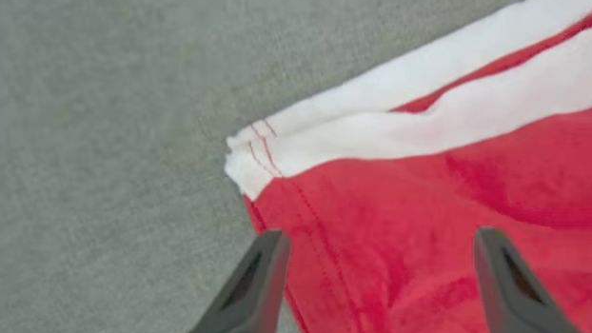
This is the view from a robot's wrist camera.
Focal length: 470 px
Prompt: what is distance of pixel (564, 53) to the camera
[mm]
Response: 169 mm

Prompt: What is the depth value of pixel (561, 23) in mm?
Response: 171 mm

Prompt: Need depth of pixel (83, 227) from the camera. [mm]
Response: 182 mm

